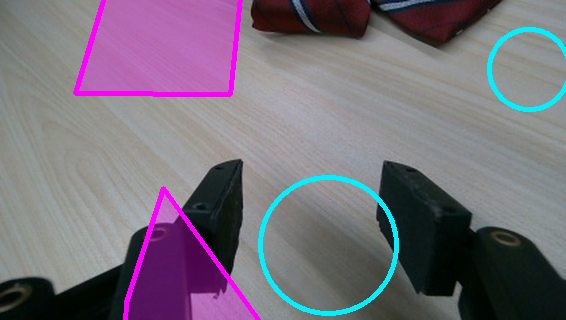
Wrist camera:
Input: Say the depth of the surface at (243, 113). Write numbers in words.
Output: Sixteen centimetres.
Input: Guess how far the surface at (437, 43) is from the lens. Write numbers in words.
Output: Fifteen centimetres.
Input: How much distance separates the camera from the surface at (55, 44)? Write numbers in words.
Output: Twenty-four centimetres.
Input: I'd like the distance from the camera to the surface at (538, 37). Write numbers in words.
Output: Fourteen centimetres.
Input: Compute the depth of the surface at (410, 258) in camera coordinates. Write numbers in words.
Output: Eight centimetres.
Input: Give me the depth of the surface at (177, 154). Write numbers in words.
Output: Sixteen centimetres.
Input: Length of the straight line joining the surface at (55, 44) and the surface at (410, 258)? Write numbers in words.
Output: Thirty centimetres.
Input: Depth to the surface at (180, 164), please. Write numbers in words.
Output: Sixteen centimetres.
